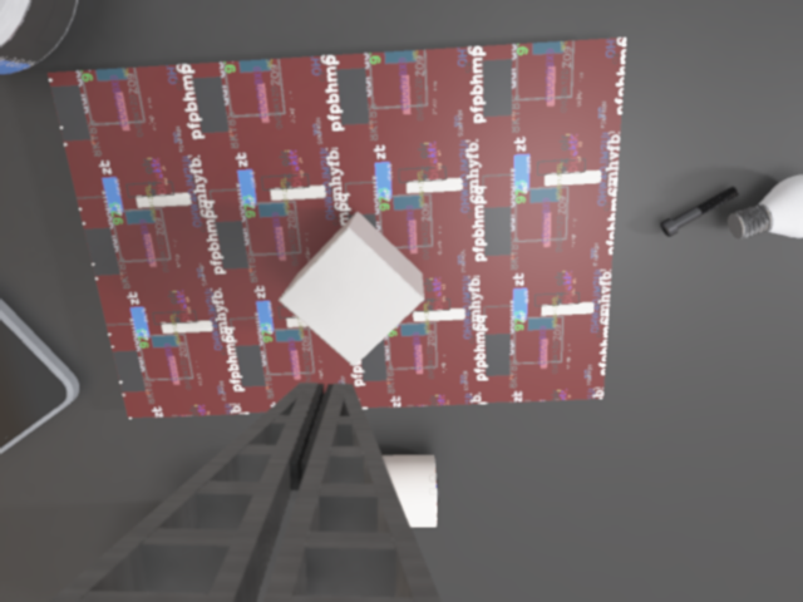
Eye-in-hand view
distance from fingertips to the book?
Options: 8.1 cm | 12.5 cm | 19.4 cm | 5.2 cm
12.5 cm
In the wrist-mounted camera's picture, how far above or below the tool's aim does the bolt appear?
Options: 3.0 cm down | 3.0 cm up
3.0 cm up
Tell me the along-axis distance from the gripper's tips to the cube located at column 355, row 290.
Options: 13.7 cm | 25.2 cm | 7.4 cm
7.4 cm
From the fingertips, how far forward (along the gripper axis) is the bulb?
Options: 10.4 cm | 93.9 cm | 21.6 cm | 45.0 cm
10.4 cm
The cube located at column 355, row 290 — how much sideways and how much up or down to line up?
0.0 cm right; 0.6 cm up
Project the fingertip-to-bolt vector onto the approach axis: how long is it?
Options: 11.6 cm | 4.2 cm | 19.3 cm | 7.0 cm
11.6 cm
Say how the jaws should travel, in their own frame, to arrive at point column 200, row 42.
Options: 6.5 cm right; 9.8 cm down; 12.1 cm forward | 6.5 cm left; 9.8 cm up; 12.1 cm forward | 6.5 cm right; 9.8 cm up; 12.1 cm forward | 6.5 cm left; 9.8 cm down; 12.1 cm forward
6.5 cm left; 9.8 cm up; 12.1 cm forward
